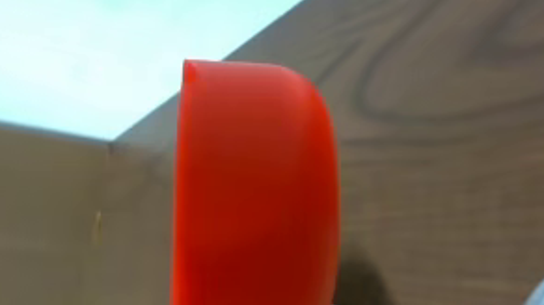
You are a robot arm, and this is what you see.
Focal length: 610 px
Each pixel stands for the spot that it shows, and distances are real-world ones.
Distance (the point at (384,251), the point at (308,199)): 27 cm
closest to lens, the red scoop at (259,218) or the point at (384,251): the red scoop at (259,218)
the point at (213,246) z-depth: 10 cm
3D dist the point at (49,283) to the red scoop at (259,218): 105 cm
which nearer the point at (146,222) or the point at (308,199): the point at (308,199)
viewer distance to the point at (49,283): 105 cm
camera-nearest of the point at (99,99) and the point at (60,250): the point at (99,99)
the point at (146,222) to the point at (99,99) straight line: 20 cm
